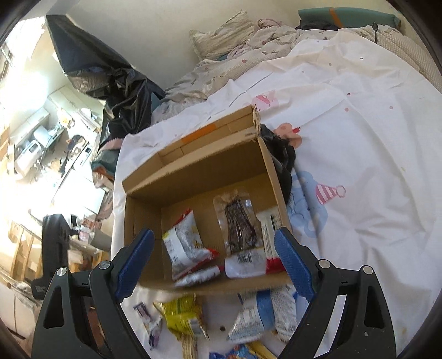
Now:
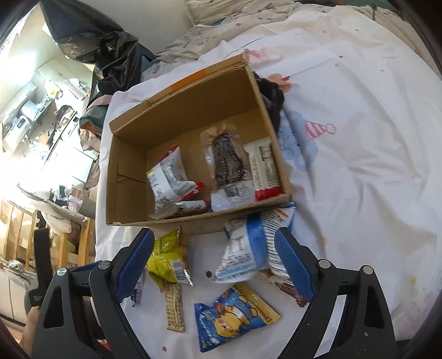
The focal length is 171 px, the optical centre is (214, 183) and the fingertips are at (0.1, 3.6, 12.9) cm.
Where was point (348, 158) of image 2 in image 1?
[356, 220]
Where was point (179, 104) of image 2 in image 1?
[191, 173]
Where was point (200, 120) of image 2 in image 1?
[213, 183]
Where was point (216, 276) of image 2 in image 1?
[229, 337]
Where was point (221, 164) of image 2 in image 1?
[234, 232]
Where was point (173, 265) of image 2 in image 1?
[190, 322]
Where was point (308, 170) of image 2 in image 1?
[317, 236]
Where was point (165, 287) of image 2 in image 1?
[181, 337]
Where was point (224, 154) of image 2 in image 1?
[237, 222]
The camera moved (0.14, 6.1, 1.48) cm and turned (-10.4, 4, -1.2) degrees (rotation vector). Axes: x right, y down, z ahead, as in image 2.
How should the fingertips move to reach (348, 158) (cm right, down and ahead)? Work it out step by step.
Same point in image 1: (356, 220)
Lens distortion: too large to triangulate
Depth ≈ 18.0 cm
Right of the camera ≈ 18.7 cm
Down from the camera ≈ -3.6 cm
Offset = (right, down, depth) - fingertips = (18.7, -3.6, 18.0) - (0.1, 3.6, 12.9) = (18.6, -7.2, 5.1) cm
Between the fingers? no
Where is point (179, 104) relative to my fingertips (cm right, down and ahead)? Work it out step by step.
Same point in image 1: (191, 173)
Lens distortion: too large to triangulate
Depth ≈ 25.2 cm
Right of the camera ≈ -5.7 cm
Down from the camera ≈ -13.0 cm
Offset = (right, down, depth) - fingertips = (-5.7, -13.0, 25.2) - (0.1, 3.6, 12.9) = (-5.8, -16.6, 12.3) cm
Between the fingers? no
